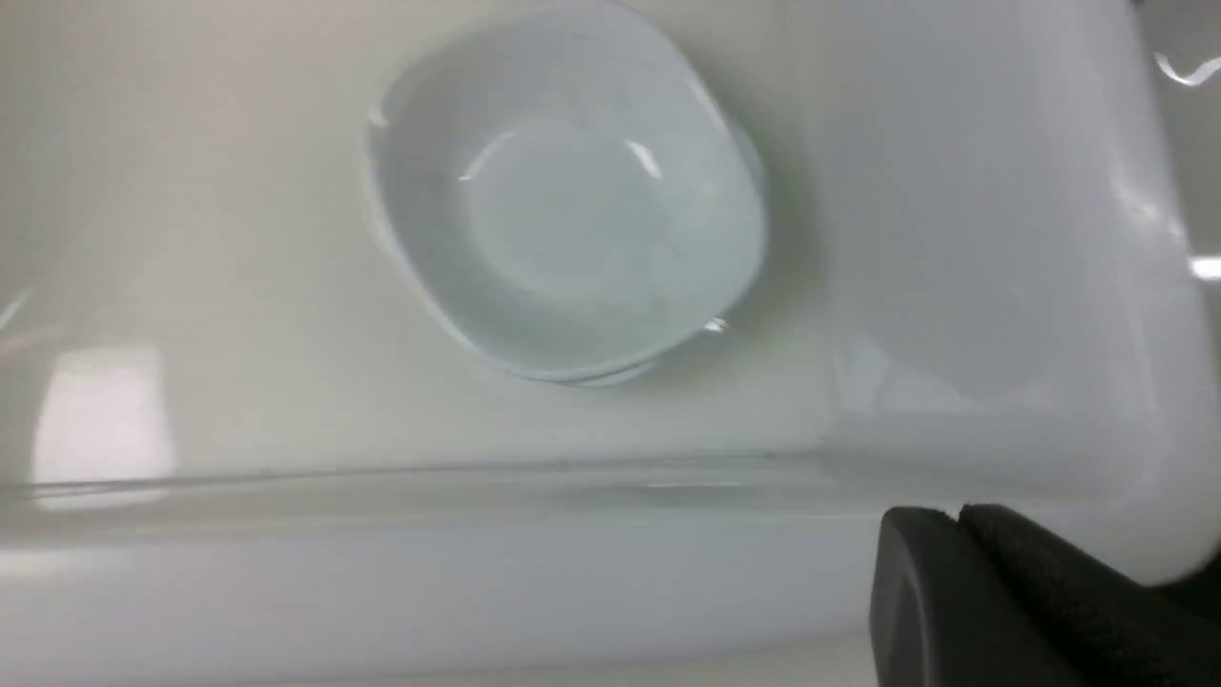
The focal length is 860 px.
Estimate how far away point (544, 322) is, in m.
0.29
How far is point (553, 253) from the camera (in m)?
0.30
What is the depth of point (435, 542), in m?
0.17
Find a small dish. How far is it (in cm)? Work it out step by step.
Position in the image: (569, 213)
Edges: (456, 39), (675, 345)
Size in the image = sqrt((675 - 456)^2 + (345 - 39)^2) = 376 px
True size: about 12.4 cm
Distance from the camera = focal length * true size / size in the image = 860 * 12.4 / 376 = 28.4 cm
